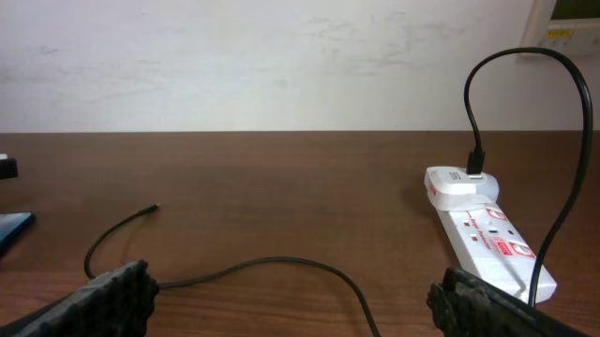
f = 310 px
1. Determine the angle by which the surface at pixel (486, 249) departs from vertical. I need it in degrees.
88 deg
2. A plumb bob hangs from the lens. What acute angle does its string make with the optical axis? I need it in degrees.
60 deg
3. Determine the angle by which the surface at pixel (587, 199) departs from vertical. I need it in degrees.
90 deg
